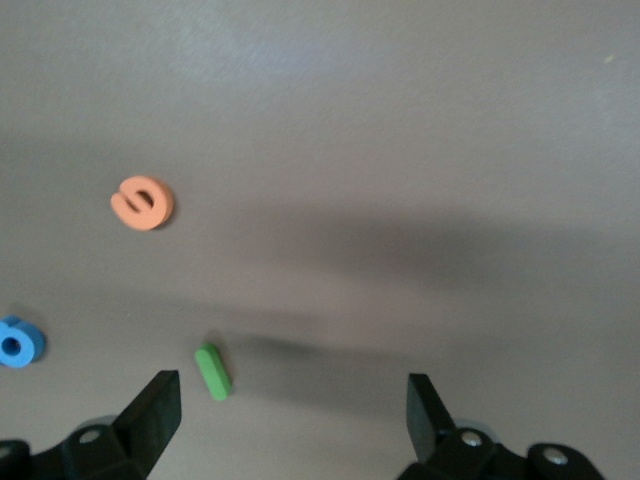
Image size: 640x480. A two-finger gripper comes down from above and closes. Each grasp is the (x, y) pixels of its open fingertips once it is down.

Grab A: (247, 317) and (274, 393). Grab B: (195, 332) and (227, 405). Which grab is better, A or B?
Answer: B

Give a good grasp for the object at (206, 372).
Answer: [[188, 375], [241, 362]]

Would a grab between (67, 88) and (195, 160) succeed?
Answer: No

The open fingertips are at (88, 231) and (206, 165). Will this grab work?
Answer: Yes

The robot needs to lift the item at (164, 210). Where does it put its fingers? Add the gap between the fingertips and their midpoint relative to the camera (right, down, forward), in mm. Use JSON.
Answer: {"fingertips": [[128, 154], [165, 246]], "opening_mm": 48, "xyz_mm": [-86, -20, 190]}

